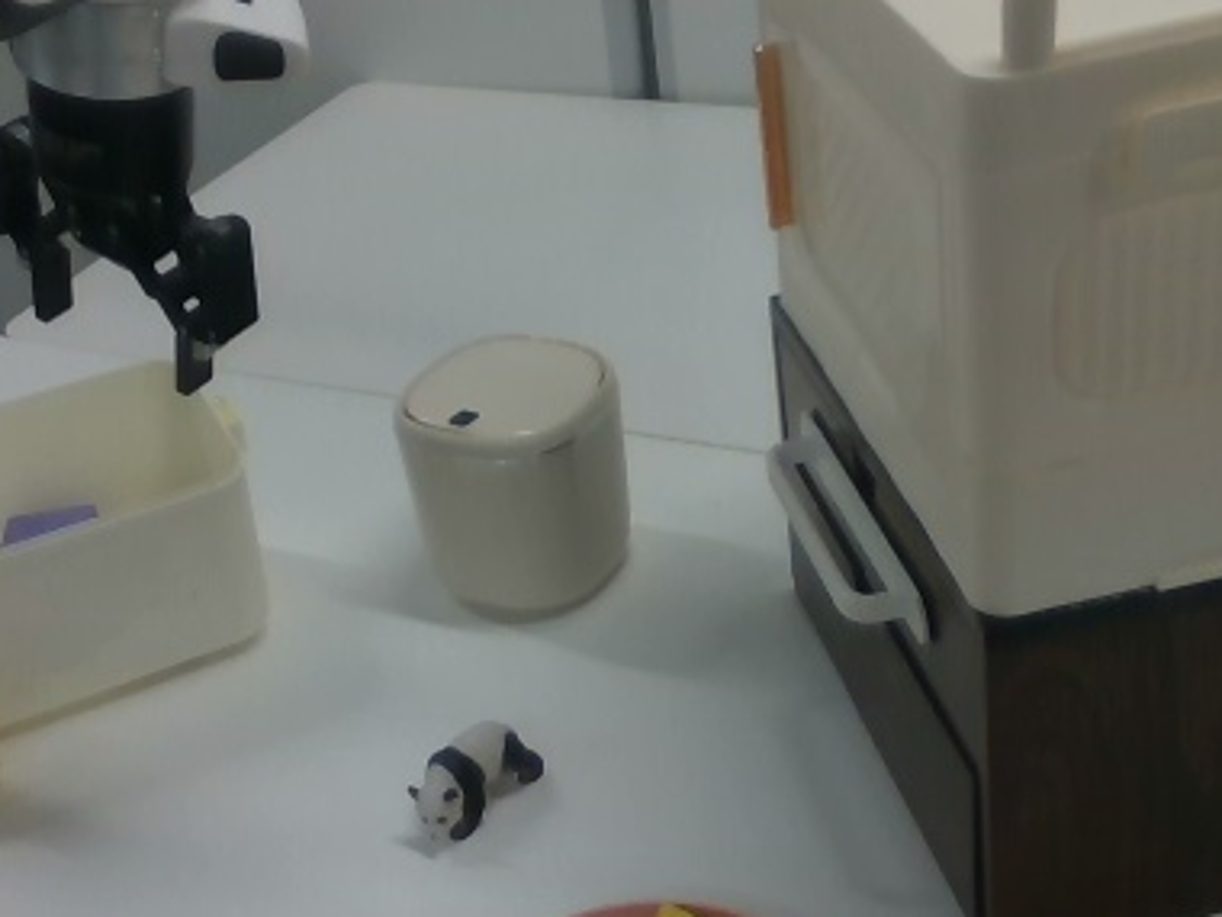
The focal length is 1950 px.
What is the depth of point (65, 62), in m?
0.847
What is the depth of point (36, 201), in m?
0.991
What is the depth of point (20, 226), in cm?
98.3
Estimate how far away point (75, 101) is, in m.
0.877
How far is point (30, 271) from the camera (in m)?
0.998
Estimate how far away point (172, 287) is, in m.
0.943
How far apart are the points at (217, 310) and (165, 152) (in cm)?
7.8
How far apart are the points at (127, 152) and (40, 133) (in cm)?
4.2
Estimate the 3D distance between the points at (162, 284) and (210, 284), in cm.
3.1
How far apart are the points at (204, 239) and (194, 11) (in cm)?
10.7
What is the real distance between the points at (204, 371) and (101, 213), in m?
0.092
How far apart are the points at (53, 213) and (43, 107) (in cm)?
7.9
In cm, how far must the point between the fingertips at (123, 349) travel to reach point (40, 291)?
5.1
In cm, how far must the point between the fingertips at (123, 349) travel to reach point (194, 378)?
5.4
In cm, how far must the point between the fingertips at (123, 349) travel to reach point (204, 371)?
5.8
